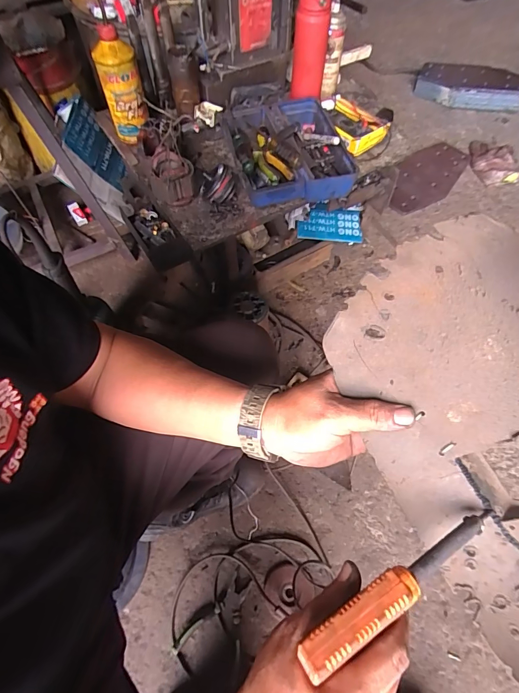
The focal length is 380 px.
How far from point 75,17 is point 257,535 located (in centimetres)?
141.7

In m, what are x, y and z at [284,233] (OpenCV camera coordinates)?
(0.070, -0.309, 1.040)

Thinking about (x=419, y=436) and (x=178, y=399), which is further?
(x=178, y=399)

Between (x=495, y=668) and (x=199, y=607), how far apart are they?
545 millimetres

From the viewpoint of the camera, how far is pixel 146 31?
0.87m

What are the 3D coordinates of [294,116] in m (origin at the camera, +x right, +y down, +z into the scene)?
(0.085, -0.557, 0.919)

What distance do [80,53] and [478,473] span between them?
144.5 cm

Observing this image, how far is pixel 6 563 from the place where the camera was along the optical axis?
0.25 meters

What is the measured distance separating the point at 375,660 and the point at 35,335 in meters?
0.33

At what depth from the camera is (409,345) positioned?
290 millimetres

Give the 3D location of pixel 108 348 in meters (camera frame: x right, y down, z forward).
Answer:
(-0.160, 0.002, 0.403)

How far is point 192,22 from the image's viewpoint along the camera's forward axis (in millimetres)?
955

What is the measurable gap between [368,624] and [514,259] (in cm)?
23.3

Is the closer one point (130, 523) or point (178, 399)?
point (178, 399)

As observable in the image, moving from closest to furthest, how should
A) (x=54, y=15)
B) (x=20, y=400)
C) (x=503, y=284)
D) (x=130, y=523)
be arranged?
(x=503, y=284)
(x=20, y=400)
(x=130, y=523)
(x=54, y=15)

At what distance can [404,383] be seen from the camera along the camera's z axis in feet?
0.98

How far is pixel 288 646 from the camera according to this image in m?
0.25

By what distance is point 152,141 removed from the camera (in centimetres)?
80.8

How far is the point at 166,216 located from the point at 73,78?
64.8cm

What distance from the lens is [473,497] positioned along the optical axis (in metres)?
0.29

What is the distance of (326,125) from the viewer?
0.88 m

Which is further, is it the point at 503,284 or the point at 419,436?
the point at 419,436

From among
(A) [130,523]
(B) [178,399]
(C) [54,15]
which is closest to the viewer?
(B) [178,399]
